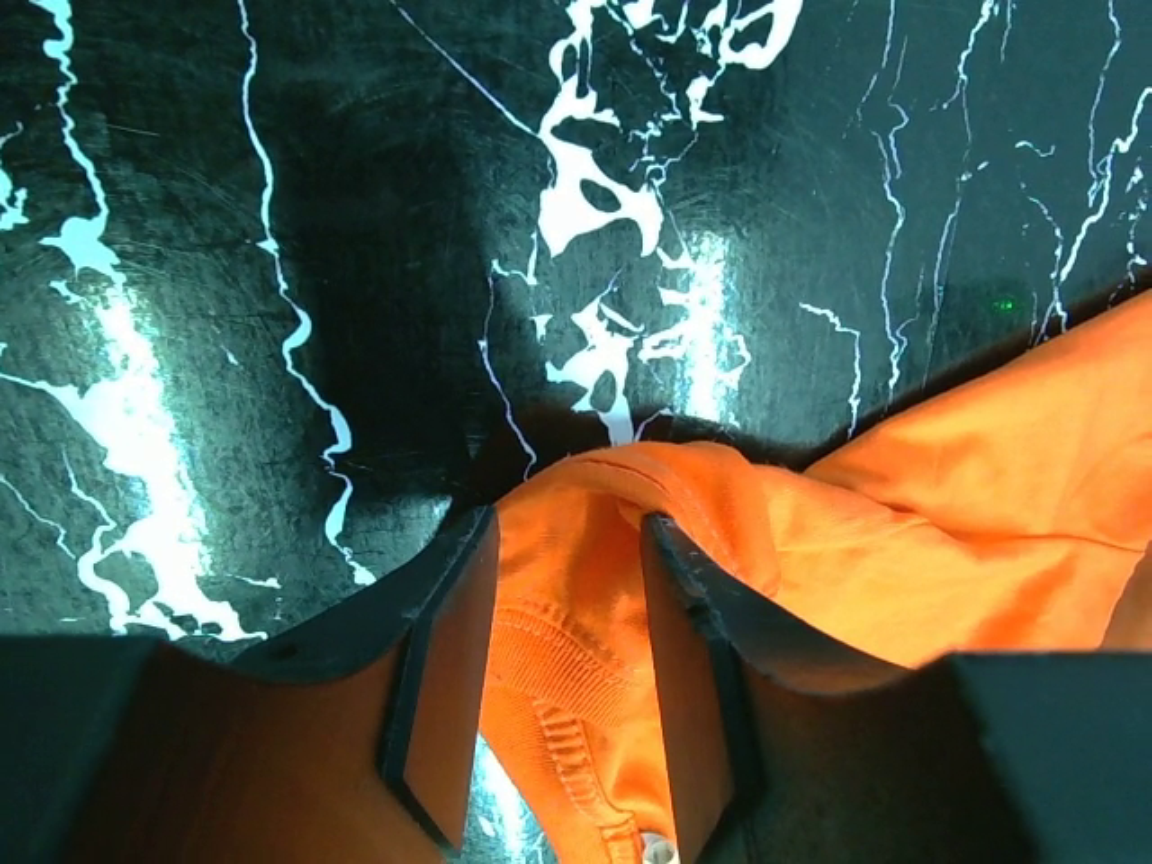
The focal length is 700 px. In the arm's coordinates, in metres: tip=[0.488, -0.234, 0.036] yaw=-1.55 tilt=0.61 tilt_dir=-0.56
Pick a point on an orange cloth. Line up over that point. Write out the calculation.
Orange cloth: pixel (978, 522)
Going straight down, the gripper lands at: (558, 515)
Error right in the picture ≈ 0.133 m
Error up in the picture ≈ -0.025 m
Picture right, in the arm's axes = (cos(yaw), sin(yaw)) = (cos(-1.55), sin(-1.55)) = (0.021, -1.000)
Picture up, in the arm's axes = (-sin(yaw), cos(yaw)) = (1.000, 0.021)
Move = error right × picture right + error up × picture up = 0.133 × (0.021, -1.000) + (-0.025) × (1.000, 0.021) = (-0.022, -0.134) m
New position = tip + move = (0.488, -0.234) + (-0.022, -0.134) = (0.466, -0.368) m
Length of the move = √((-0.022)² + (-0.134)²) = 0.136 m
Already lined up (within 0.02 m)? 0.136 ≥ 0.02, so no
